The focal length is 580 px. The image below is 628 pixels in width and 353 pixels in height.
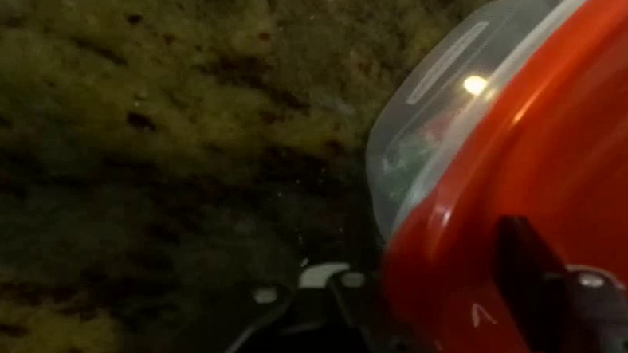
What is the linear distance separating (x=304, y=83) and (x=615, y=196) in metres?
0.114

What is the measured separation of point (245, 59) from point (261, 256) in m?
0.082

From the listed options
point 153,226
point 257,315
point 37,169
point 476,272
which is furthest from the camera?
point 153,226

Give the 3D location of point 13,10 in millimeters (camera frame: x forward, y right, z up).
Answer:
(172, -87, 48)

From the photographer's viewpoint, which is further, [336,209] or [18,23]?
[336,209]

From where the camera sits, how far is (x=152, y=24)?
0.617ft

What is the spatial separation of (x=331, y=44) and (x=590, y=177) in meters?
0.099

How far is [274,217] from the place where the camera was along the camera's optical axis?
9.21 inches

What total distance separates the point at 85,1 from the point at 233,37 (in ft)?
0.153

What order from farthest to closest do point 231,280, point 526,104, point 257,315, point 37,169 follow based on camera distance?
point 231,280, point 37,169, point 526,104, point 257,315

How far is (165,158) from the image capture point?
0.679 feet

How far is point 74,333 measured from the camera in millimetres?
221

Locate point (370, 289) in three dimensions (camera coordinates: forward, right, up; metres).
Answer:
(0.123, 0.012, -0.024)

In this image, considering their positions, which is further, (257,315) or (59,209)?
(59,209)

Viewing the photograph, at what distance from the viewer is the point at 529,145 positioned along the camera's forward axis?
0.493ft

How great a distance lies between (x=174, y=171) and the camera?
210 mm

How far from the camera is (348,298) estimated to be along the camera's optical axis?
0.118 m

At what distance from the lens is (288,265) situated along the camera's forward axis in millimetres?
246

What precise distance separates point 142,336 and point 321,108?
11.5 cm

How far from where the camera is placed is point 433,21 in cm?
22.6

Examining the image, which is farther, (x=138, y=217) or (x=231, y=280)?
(x=231, y=280)

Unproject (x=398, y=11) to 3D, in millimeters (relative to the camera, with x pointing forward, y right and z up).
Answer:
(219, 32, 61)

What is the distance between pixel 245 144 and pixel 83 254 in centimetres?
7.0
